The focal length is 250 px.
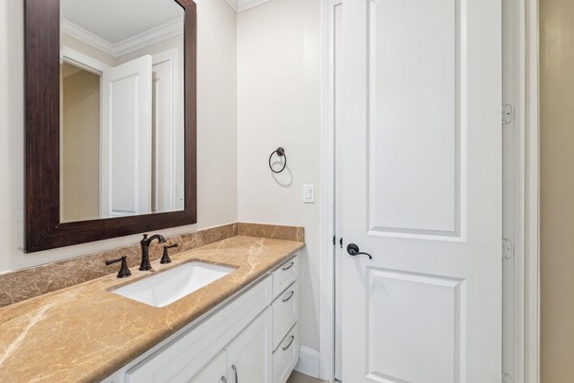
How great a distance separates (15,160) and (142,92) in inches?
24.4

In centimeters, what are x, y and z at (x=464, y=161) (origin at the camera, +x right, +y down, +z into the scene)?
(84, -14, 120)

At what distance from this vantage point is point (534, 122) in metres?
1.11

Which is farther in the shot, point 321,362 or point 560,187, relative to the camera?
point 321,362

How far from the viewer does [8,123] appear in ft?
2.68

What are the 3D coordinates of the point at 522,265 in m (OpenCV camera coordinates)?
(1.04, 0.33, 1.13)

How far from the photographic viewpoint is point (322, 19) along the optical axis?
1649 millimetres

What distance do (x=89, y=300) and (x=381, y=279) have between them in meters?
1.31

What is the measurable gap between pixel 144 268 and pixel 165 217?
0.31 metres

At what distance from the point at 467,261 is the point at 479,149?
0.53 metres

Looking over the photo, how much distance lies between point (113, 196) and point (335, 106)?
136 cm

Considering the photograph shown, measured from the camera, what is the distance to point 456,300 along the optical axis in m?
1.22

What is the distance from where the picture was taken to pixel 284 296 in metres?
1.47

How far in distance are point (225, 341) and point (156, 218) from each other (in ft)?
2.42

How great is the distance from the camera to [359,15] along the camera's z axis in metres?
1.38

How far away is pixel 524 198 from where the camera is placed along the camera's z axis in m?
1.13

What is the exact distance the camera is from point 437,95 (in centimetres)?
123

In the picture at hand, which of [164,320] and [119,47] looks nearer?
[164,320]

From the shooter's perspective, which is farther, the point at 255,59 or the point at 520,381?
the point at 255,59

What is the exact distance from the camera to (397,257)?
4.32 feet

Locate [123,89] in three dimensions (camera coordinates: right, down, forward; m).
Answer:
(-0.79, -0.49, 1.18)

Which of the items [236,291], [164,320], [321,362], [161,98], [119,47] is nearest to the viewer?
[164,320]

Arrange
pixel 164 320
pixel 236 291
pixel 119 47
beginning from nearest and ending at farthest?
pixel 164 320 < pixel 236 291 < pixel 119 47
